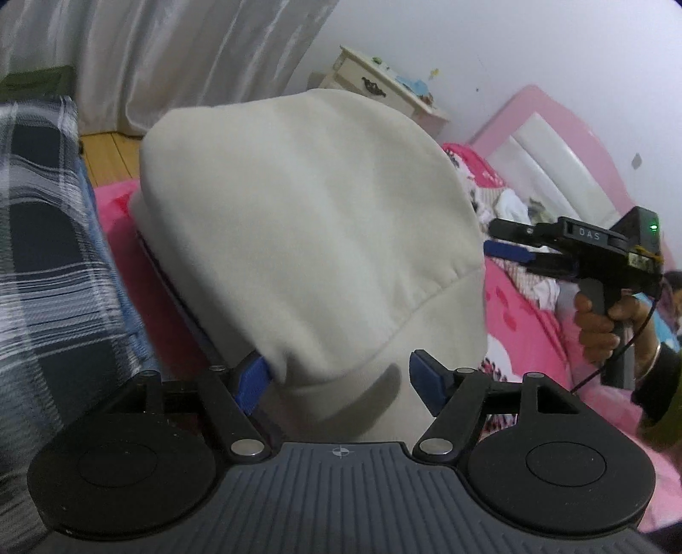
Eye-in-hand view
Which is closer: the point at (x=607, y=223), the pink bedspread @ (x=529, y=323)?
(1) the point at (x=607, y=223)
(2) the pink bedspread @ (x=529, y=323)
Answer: 2
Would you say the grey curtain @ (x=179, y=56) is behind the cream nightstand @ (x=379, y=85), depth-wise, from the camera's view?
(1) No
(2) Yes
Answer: 1
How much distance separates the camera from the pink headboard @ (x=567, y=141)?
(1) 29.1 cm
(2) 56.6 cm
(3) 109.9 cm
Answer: 3
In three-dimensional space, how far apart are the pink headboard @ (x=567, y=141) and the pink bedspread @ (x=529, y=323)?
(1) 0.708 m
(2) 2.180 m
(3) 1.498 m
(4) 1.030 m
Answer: 4
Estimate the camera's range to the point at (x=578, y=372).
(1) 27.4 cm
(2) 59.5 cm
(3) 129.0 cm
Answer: 2
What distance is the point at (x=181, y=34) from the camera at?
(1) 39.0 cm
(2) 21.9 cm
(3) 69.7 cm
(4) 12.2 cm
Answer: 3
